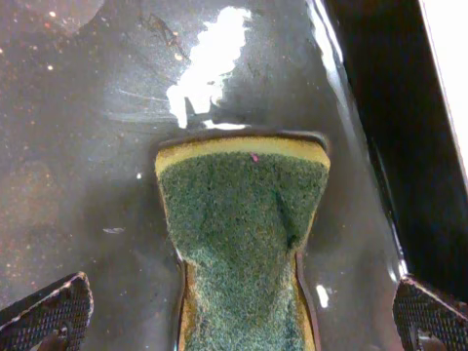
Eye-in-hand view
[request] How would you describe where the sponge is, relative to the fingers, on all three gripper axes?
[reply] right 0.0 cm / up 2.7 cm / forward 1.7 cm
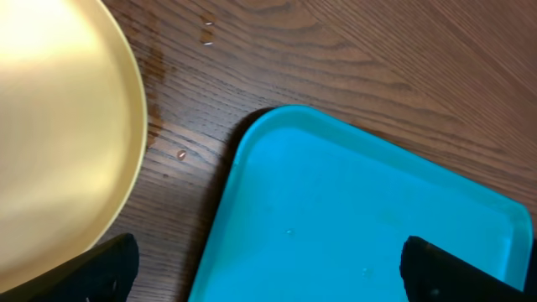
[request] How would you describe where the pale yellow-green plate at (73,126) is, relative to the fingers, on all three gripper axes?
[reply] left 11.1 cm / up 1.8 cm / forward 7.4 cm
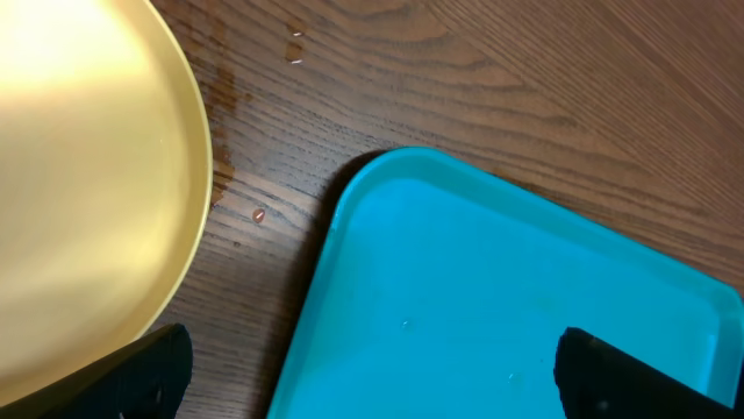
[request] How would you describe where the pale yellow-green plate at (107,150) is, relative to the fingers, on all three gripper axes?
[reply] left 10.9 cm / up 2.6 cm / forward 7.8 cm
